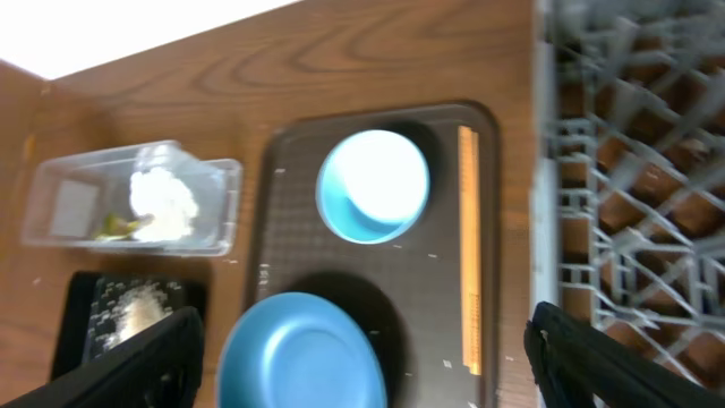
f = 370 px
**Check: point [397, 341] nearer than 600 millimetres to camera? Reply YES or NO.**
YES

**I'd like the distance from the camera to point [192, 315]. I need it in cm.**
Around 9.0 centimetres

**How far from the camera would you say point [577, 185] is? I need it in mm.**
Around 332 millimetres

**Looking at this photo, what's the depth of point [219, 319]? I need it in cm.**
Around 48.9 centimetres

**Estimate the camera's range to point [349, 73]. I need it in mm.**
Around 485 millimetres

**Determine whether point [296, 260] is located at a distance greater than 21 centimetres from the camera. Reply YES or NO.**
YES

